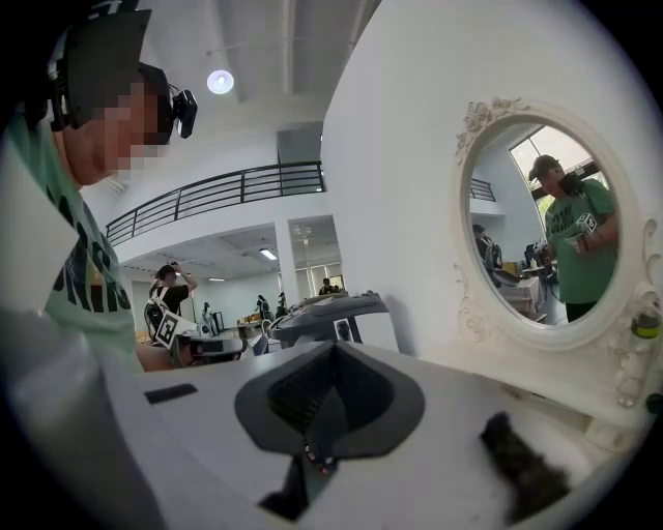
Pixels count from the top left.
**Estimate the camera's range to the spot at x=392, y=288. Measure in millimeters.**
I'd estimate 1064 millimetres.

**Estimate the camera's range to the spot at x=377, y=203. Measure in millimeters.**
I'd estimate 1048 millimetres.

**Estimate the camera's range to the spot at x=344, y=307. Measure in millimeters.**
I'd estimate 824 millimetres.

